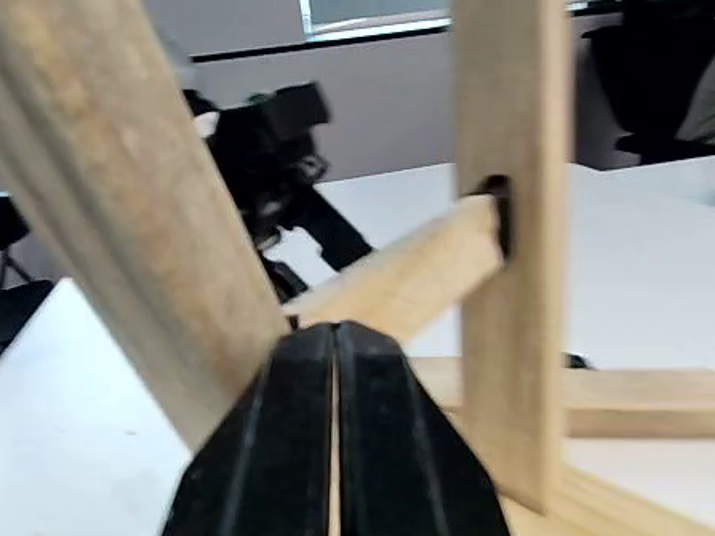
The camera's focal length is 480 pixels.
> Okay, pixel (488, 146) versus pixel (403, 292): which one's closer to the camera?
Looks like pixel (403, 292).
> Distance of pixel (69, 68) from the lens?
It's about 0.085 m away.
> Depth of pixel (39, 524) minus depth of pixel (27, 2)?
Estimated 0.143 m.
> Not the pixel distance, the real one: how far is pixel (403, 292) from pixel (485, 480)?
Close to 0.071 m.
